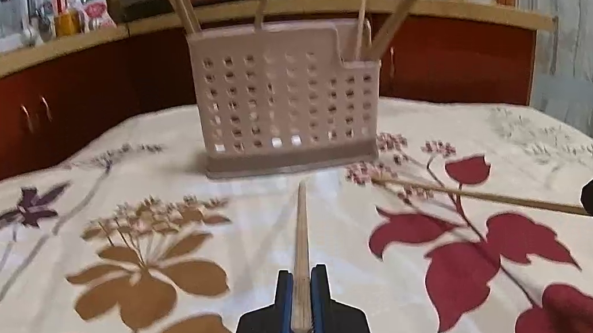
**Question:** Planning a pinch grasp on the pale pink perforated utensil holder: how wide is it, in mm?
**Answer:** roughly 180 millimeters

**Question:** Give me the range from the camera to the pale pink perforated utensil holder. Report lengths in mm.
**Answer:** It's roughly 326 millimeters from the lens.

